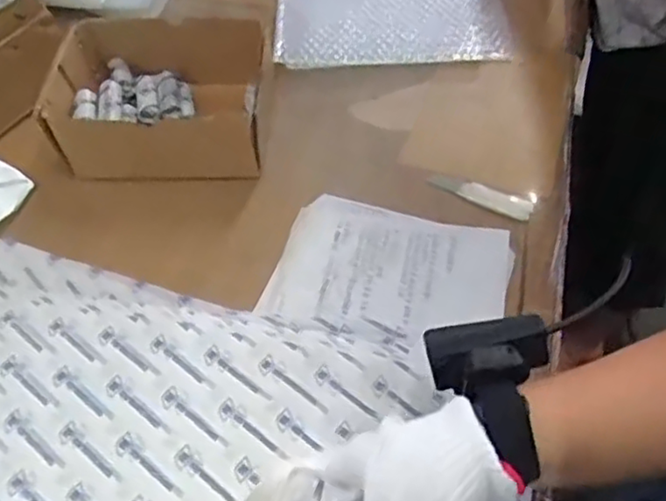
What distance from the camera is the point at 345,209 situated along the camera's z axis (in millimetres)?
658

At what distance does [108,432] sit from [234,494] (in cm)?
11.0

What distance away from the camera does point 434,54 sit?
776 mm

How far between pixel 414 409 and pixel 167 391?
0.634 feet

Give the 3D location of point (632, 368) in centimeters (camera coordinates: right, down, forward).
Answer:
(16.2, 6.4, 35.2)

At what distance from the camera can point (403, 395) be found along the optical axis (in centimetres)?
51.8

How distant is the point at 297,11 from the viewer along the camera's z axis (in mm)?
830

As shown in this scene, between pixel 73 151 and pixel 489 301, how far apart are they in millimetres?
432

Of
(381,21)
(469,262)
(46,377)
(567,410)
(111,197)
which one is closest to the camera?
(567,410)

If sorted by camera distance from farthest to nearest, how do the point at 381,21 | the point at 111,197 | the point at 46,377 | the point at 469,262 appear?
the point at 381,21 > the point at 111,197 > the point at 469,262 > the point at 46,377

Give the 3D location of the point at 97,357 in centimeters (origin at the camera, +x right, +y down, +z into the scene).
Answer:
(-19.0, 8.7, 55.1)

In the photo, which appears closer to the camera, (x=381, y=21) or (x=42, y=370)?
(x=42, y=370)

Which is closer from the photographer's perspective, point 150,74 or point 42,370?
point 42,370

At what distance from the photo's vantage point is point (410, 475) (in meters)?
0.332

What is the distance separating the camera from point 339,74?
2.517 ft

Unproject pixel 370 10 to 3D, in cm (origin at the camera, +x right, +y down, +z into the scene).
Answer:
(4.6, -29.5, 80.5)

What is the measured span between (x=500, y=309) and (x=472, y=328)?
232 millimetres

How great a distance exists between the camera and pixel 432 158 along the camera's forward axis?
722mm

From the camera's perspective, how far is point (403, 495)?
1.073 ft

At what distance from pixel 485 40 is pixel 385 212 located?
0.289 m

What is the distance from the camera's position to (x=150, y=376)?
53.8 centimetres

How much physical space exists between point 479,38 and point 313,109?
0.231m

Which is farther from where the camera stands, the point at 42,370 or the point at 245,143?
the point at 245,143
